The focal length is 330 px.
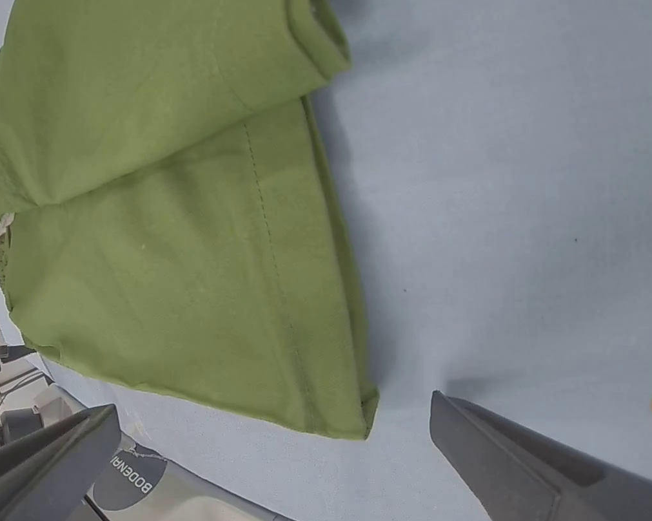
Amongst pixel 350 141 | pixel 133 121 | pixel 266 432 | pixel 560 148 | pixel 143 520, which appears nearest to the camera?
pixel 560 148

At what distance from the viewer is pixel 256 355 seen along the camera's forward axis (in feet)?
0.412

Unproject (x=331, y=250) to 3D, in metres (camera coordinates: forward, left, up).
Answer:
(0.095, -0.002, 0.003)

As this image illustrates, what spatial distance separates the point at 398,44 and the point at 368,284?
0.066 metres

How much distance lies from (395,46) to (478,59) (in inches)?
0.83

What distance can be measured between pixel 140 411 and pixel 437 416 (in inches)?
9.24

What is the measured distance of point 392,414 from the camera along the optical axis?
111 millimetres

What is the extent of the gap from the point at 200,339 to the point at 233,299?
0.034m

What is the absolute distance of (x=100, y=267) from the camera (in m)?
0.163

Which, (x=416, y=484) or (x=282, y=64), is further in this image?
(x=416, y=484)

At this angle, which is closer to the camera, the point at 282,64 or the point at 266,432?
the point at 282,64

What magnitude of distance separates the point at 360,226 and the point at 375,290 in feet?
0.064

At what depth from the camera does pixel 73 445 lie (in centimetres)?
5.6

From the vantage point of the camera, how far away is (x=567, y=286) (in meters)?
0.074

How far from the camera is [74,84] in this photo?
13.2cm

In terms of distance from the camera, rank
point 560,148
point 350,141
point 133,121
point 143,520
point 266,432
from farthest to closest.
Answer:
point 143,520 → point 266,432 → point 133,121 → point 350,141 → point 560,148

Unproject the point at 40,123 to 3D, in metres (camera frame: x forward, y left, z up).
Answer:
(0.152, 0.176, 0.087)

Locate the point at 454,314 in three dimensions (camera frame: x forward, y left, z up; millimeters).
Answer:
(91, -36, -15)

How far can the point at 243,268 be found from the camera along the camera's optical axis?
114 millimetres

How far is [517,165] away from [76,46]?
0.201 m

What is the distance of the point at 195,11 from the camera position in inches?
3.28

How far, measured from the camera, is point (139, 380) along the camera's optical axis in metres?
0.177
